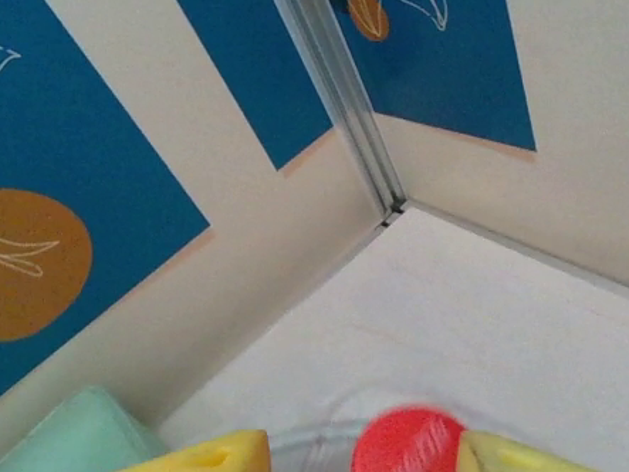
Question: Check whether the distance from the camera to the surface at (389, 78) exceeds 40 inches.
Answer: no

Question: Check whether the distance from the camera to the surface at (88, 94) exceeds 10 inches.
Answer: yes

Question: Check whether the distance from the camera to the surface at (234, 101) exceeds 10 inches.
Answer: yes

